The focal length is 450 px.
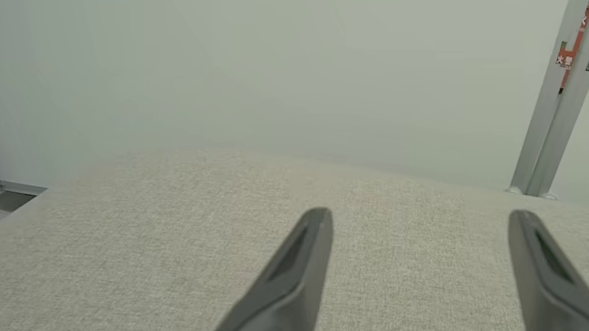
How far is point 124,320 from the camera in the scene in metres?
0.277

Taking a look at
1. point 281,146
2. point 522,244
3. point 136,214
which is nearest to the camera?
point 522,244

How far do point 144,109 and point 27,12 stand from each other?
0.224m

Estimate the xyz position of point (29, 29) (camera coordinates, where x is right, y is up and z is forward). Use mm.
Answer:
(-420, 219, 847)

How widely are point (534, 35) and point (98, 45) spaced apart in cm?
70.3

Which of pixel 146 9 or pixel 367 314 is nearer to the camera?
pixel 367 314

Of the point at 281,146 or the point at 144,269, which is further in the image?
the point at 281,146

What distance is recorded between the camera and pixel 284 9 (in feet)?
2.376

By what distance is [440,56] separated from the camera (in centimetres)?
68.6

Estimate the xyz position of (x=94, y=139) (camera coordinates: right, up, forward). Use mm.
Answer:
(-351, 44, 909)

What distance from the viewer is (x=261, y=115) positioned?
806mm

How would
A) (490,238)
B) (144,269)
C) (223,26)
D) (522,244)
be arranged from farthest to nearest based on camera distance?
1. (223,26)
2. (490,238)
3. (144,269)
4. (522,244)

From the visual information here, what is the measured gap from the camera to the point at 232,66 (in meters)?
0.784

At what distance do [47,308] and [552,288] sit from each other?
0.294 m

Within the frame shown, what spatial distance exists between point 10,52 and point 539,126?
35.45 inches

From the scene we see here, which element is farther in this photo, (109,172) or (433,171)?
(433,171)

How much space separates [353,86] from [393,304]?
20.28 inches

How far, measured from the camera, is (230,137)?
83.8cm

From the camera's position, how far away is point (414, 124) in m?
0.740

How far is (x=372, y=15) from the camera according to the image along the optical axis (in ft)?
2.270

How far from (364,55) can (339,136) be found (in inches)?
5.80

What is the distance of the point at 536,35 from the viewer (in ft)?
2.079

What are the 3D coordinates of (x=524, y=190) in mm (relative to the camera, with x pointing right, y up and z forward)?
(412, -42, 739)
